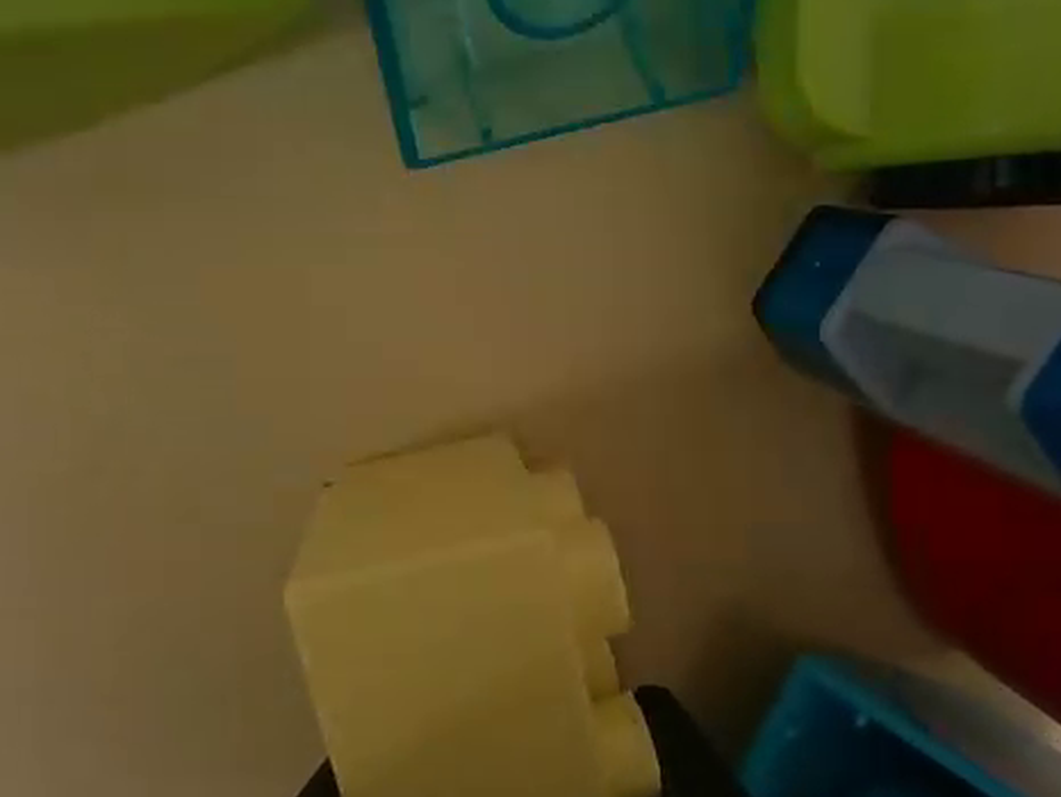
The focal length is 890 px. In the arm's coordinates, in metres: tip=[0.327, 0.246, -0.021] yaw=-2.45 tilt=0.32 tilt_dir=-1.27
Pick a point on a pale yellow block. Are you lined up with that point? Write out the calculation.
Pale yellow block: at (458, 666)
Spot straight below the gripper: (515, 745)
Error right in the picture ≈ -0.008 m
Error up in the picture ≈ 0.022 m
Picture right, in the arm's axes = (cos(yaw), sin(yaw)) = (cos(-2.45), sin(-2.45)) = (-0.770, -0.638)
Picture up, in the arm's axes = (-sin(yaw), cos(yaw)) = (0.638, -0.770)
Move = error right · picture right + error up · picture up = -0.008 · (-0.770, -0.638) + 0.022 · (0.638, -0.770) = (0.020, -0.012) m
New position = tip + move = (0.327, 0.246) + (0.020, -0.012) = (0.347, 0.234) m
Distance to move = √(0.020² + (-0.012)²) = 0.023 m
Lined up (within 0.02 m)? 0.023 ≥ 0.02, so no
